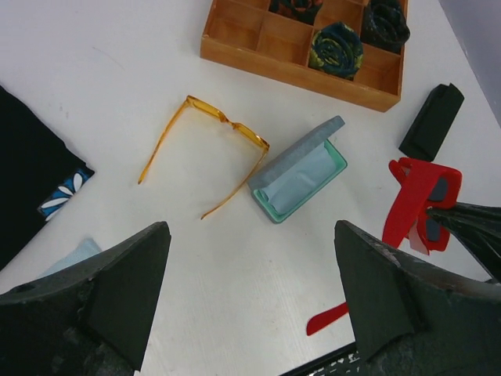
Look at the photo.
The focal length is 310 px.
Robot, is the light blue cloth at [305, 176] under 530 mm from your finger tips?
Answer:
yes
